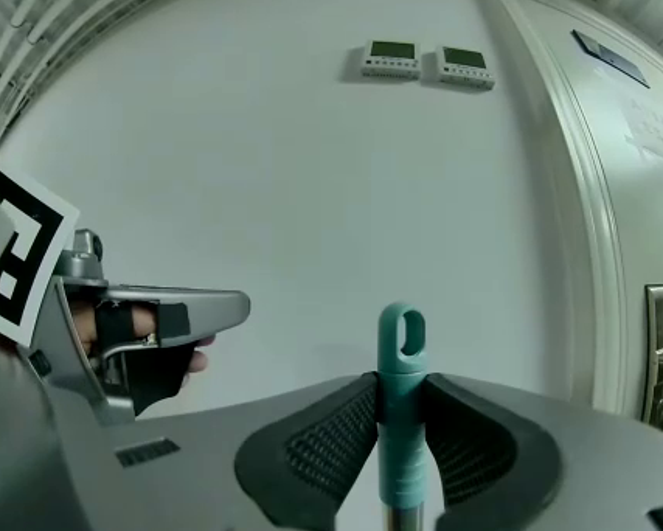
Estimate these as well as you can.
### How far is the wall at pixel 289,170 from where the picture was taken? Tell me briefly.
Looks like 27.0cm.

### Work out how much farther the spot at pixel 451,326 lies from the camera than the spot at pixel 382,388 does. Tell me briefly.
Estimated 10.6cm.

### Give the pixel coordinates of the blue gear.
I don't see the blue gear anywhere in the frame.

